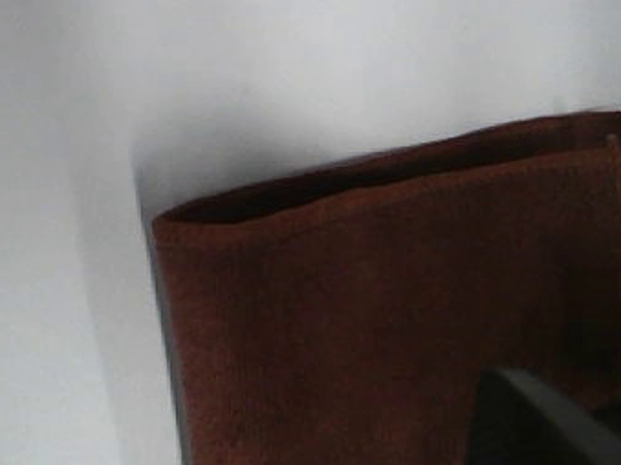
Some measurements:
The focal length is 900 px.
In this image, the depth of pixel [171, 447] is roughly 241mm.
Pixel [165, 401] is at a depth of 239mm.
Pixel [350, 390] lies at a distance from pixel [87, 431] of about 70mm.
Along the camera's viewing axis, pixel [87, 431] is 229mm out.
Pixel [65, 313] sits 223mm from the camera.
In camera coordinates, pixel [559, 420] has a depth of 106mm.
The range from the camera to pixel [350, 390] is 246mm.
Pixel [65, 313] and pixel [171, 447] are 48mm apart.
